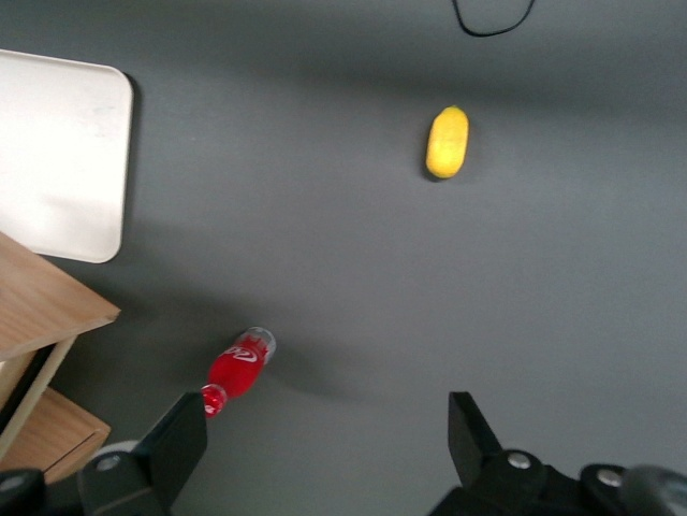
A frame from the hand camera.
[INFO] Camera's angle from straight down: 8°
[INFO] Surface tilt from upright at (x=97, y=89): 90°
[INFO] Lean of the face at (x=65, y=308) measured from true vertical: 3°
